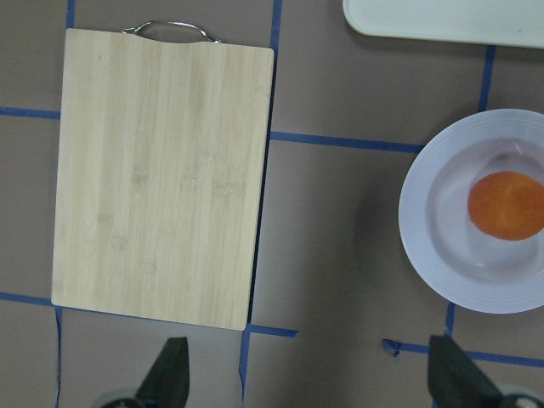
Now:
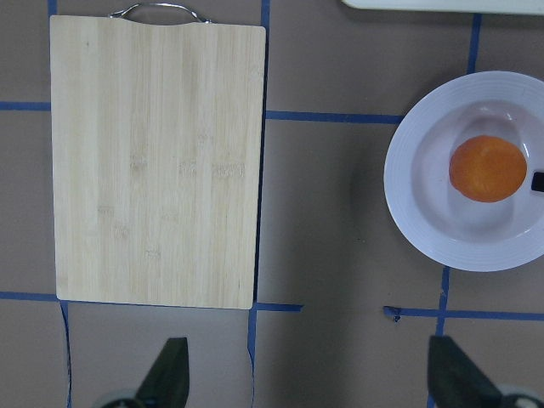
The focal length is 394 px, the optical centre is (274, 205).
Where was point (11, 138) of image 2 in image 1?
[21, 144]
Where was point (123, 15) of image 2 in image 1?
[136, 32]
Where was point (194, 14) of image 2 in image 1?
[204, 34]
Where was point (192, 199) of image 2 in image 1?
[191, 214]
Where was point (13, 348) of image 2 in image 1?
[7, 350]
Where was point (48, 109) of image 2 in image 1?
[57, 117]
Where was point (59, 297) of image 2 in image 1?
[53, 303]
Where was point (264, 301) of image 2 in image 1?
[258, 323]
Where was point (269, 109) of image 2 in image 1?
[273, 130]
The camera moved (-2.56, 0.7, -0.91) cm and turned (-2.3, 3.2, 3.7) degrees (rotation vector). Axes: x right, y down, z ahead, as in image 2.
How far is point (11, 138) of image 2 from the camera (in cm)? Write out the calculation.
Match in image 1: (21, 144)
Lens distortion: small
Without the rotation = (21, 144) rotated by (2.3, -3.2, -3.7) degrees = (-17, 143)
Parallax in x = -17 − 11 = -28 px
Pixels from centre = -17 − 274 = -291 px
Depth = (focal length × move right − pixels from centre × move ahead) / parallax = (394 × (-2.56) − (-291) × (-0.91)) / (-28) = (-1008.64 − 264.81) / (-28) = -1273.45 / (-28) = 45.5 cm
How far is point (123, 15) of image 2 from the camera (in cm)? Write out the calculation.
Match in image 1: (136, 32)
Lens distortion: small
Without the rotation = (136, 32) rotated by (2.3, -3.2, -3.7) degrees = (96, 19)
Parallax in x = 96 − 123 = -27 px
Pixels from centre = 96 − 274 = -178 px
Depth = (focal length × move right − pixels from centre × move ahead) / parallax = (394 × (-2.56) − (-178) × (-0.91)) / (-27) = (-1008.64 − 161.98) / (-27) = -1170.62 / (-27) = 43.4 cm
